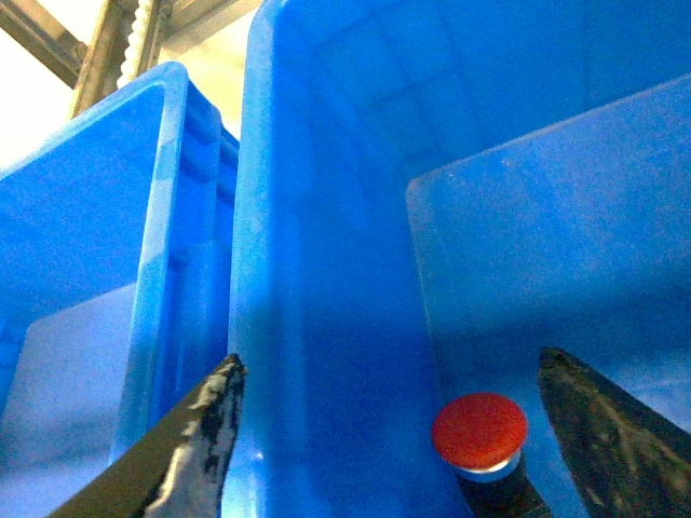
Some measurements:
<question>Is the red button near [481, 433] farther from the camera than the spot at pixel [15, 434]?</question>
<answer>No</answer>
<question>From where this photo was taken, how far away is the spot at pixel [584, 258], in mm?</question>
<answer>256mm</answer>
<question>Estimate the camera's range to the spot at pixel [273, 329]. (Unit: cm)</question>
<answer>13.5cm</answer>
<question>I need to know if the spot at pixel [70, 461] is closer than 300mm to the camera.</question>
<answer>No</answer>
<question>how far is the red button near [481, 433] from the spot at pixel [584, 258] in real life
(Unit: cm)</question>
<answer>17.2cm</answer>
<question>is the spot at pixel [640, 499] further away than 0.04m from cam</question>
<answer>Yes</answer>
